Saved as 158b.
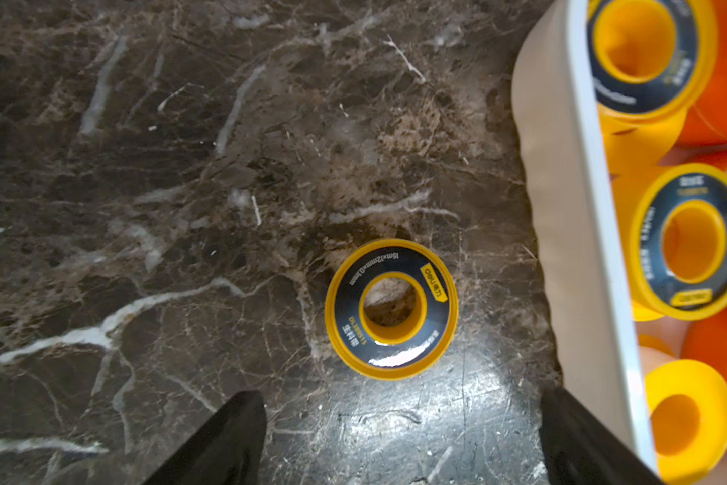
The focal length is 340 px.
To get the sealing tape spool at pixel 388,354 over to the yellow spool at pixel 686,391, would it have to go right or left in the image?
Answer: right
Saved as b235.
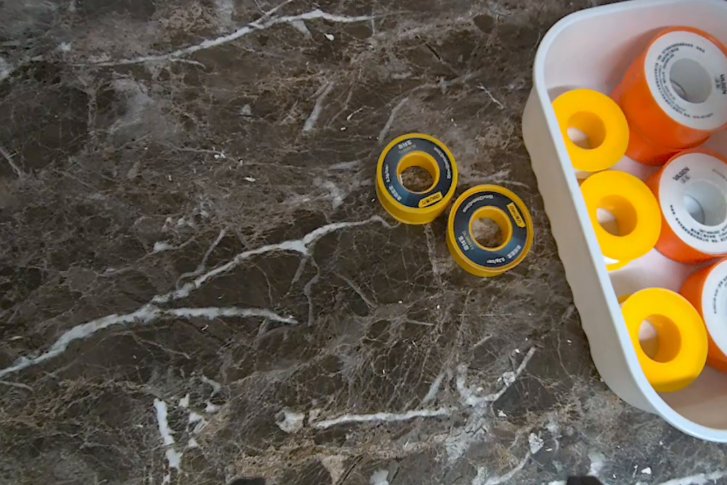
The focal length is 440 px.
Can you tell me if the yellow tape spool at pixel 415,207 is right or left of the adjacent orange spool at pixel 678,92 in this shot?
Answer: left
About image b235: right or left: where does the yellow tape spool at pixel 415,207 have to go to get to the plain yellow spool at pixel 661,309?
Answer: right
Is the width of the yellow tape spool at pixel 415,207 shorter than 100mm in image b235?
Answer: Yes
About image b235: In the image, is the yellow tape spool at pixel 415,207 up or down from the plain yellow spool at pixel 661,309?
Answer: up
